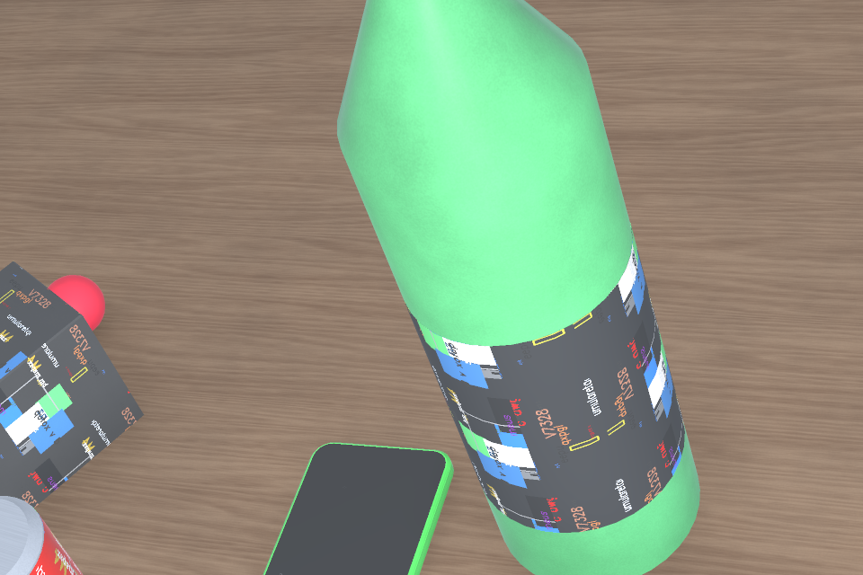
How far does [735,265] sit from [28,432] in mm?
342

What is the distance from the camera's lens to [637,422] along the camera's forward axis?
0.657 meters

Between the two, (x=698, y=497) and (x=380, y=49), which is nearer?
(x=380, y=49)

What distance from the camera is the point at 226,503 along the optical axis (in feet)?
2.626

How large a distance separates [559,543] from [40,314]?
0.276m

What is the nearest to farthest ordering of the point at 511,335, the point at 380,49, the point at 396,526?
1. the point at 380,49
2. the point at 511,335
3. the point at 396,526

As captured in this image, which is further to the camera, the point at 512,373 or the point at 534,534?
the point at 534,534

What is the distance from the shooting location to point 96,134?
1.026m

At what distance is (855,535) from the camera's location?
698mm

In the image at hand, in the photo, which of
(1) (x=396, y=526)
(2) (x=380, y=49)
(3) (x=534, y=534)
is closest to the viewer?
(2) (x=380, y=49)

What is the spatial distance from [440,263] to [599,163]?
0.208 ft

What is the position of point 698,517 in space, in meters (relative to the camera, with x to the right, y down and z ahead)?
(0.112, 0.097, 0.724)

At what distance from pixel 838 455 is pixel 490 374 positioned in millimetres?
187

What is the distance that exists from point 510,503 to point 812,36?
0.356m

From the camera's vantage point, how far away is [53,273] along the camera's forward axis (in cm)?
94.8

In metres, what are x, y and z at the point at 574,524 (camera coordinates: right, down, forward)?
(0.057, 0.094, 0.682)

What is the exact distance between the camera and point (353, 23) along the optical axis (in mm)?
1031

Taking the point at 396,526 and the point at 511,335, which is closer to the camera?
the point at 511,335

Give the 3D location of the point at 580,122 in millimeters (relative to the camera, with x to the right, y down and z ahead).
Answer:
(49, -54, 564)

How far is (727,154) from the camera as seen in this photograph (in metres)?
0.868

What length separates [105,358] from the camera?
822 mm

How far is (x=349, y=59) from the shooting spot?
1008 mm
